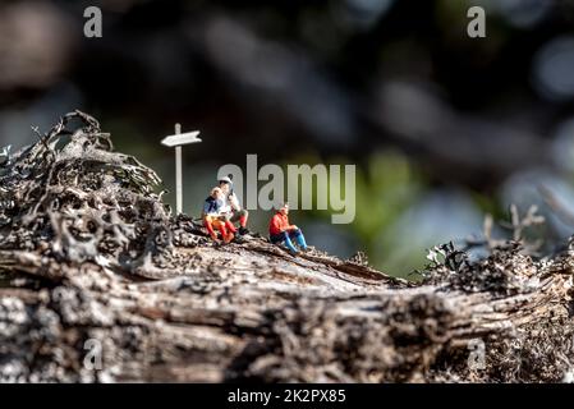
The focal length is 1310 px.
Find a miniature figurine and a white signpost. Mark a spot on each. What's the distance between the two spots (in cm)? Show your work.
Miniature figurine: at (233, 206), depth ≈ 31.3 cm
White signpost: at (178, 159), depth ≈ 32.1 cm
Gap in the image plane ≈ 1.8 cm
Depth gap = 32.1 − 31.3 = 0.8 cm
Distance = √(gap in the image plane² + depth gap²) = √(1.8² + 0.8²) = 2.0 cm
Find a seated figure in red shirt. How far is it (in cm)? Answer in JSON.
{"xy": [285, 230], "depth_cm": 31.5}
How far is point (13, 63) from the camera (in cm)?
25.5
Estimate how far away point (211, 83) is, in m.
0.255
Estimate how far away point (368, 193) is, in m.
0.358
